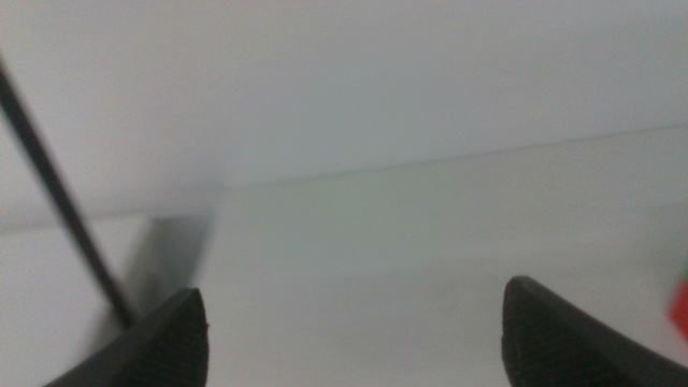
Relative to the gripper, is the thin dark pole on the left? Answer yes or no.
yes
